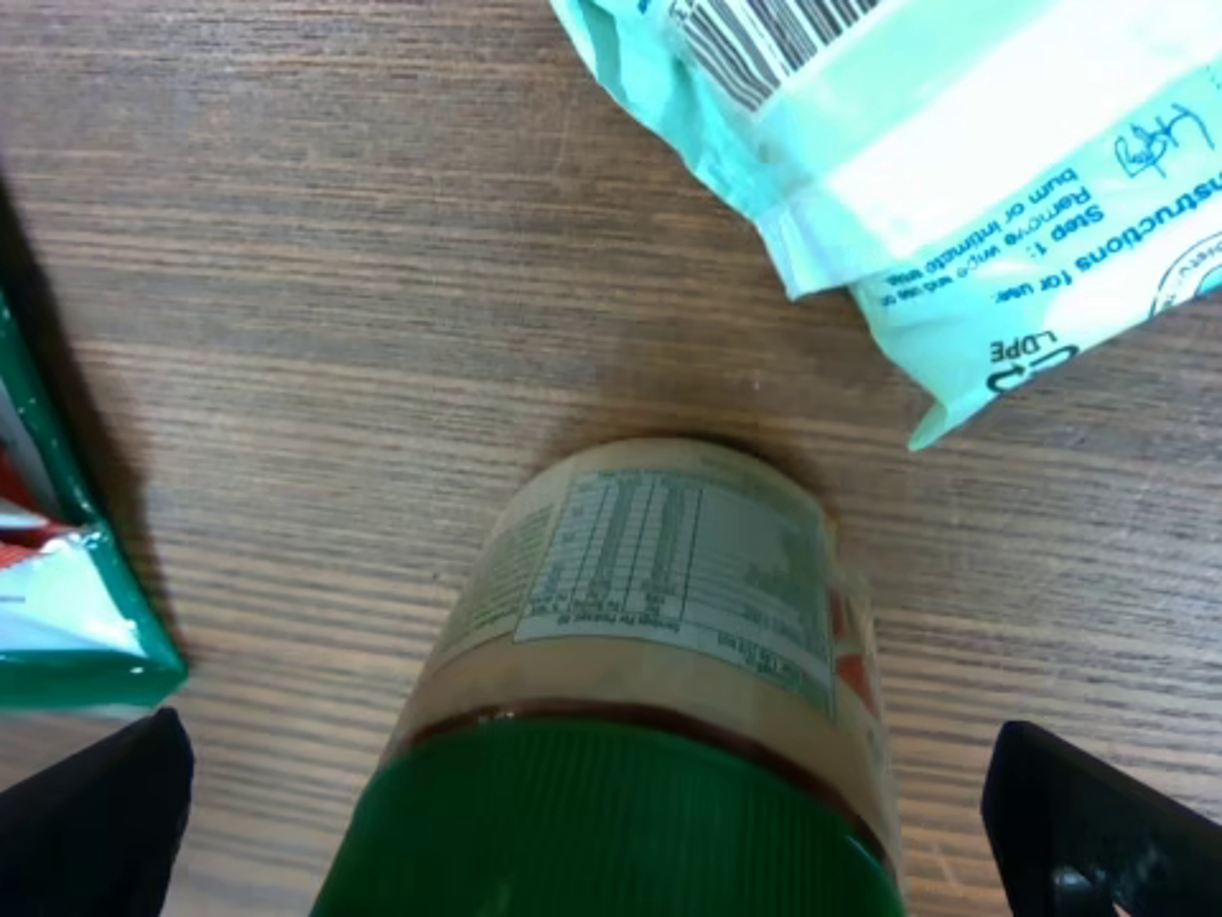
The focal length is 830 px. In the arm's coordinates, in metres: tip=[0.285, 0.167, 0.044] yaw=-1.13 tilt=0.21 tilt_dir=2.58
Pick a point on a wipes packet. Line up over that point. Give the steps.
Wipes packet: at (1029, 164)
Going straight down, the gripper lands at: (647, 494)
Gap right in the picture ≈ 0.037 m
Gap up in the picture ≈ 0.063 m
Picture right, in the arm's axes = (cos(yaw), sin(yaw)) = (cos(-1.13), sin(-1.13)) = (0.427, -0.904)
Picture up, in the arm's axes = (-sin(yaw), cos(yaw)) = (0.904, 0.427)
Move = gap right · picture right + gap up · picture up = 0.037 · (0.427, -0.904) + 0.063 · (0.904, 0.427) = (0.073, -0.007) m
New position = tip + move = (0.285, 0.167) + (0.073, -0.007) = (0.358, 0.160) m
Length of the move = √(0.073² + (-0.007)²) = 0.073 m
Already lined up (within 0.02 m)? 0.073 ≥ 0.02, so no
